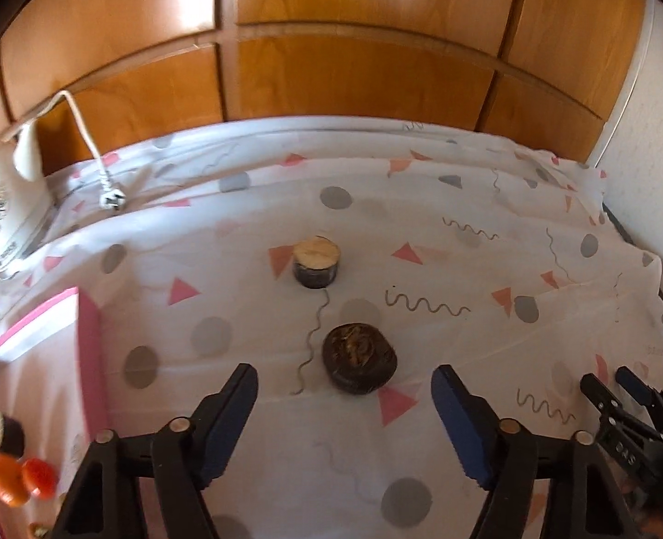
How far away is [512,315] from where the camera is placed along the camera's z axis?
0.662ft

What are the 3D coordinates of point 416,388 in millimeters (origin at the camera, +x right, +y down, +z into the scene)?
(54, 75, 162)

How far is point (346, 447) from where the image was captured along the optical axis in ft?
0.449

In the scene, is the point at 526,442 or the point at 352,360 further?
the point at 352,360

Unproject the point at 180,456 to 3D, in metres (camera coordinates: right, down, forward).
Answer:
(-0.040, 0.047, 0.054)

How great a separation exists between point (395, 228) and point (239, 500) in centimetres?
24.2

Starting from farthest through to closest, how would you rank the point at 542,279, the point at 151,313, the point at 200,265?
the point at 542,279 > the point at 200,265 > the point at 151,313

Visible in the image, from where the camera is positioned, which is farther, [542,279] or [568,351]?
[542,279]

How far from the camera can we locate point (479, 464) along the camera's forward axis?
0.190 feet

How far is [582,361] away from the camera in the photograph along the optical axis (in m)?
0.173

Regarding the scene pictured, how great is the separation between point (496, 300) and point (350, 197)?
0.164 metres

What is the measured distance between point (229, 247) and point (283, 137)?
0.565ft

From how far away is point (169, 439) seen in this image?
2.32 inches

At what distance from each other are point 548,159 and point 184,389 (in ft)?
1.952

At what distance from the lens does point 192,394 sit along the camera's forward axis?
146mm

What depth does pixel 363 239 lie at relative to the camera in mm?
240

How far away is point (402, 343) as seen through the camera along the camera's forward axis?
18.3cm

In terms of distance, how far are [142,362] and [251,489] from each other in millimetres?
108

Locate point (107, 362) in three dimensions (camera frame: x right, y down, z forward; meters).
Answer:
(-0.162, 0.062, 0.147)

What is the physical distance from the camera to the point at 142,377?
0.480ft

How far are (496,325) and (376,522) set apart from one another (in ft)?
0.554

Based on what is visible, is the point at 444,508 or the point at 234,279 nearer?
the point at 444,508

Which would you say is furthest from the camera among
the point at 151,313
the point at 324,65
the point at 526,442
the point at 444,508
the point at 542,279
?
the point at 324,65
